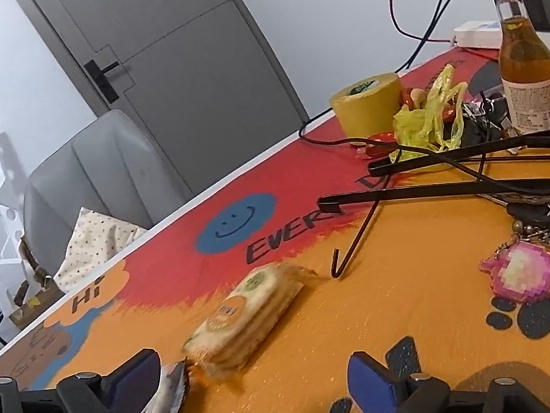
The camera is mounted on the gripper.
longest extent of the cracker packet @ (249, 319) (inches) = 4
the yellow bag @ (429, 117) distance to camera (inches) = 11
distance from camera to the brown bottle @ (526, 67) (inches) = 8
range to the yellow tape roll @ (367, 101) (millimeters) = 349
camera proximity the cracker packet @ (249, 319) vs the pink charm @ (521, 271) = pink charm
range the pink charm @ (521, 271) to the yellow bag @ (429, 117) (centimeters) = 16
